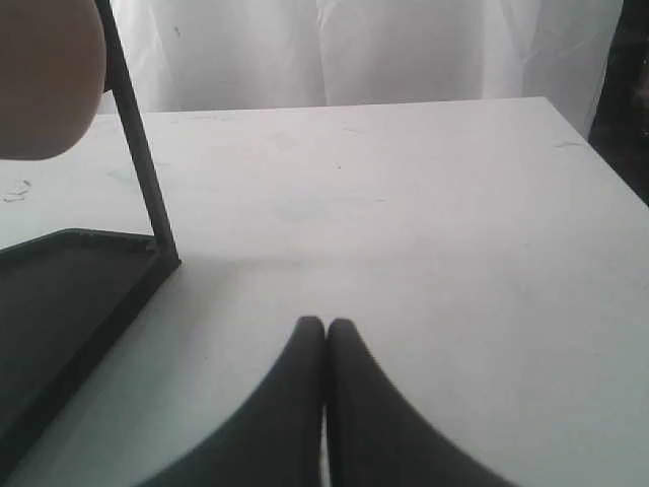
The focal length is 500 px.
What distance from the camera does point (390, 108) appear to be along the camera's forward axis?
0.703 meters

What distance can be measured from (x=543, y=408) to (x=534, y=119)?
441 mm

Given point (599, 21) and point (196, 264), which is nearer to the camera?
point (196, 264)

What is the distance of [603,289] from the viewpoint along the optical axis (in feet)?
1.198

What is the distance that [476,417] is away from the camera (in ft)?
0.935

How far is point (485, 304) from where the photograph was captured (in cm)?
35.9

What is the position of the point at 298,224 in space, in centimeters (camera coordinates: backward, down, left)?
(-46.6, 0.2, 2.3)

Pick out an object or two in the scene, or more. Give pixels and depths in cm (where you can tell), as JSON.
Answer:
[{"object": "blurred pink mug wall", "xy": [45, 77]}, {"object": "rack post", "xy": [136, 142], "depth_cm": 35.6}]

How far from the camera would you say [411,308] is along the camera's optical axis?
1.186ft

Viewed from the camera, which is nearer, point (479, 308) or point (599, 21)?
point (479, 308)

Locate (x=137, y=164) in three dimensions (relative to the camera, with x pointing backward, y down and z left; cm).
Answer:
(-36.8, -4.2, 13.6)

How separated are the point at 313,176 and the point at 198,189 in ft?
0.412

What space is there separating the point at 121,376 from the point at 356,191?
280 millimetres

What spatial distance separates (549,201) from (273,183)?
27.4 cm

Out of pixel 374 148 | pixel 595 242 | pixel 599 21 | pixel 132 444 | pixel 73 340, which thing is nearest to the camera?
pixel 132 444

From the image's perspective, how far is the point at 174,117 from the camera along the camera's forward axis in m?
0.732

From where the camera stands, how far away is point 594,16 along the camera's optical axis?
698mm

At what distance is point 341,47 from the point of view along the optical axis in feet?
2.427
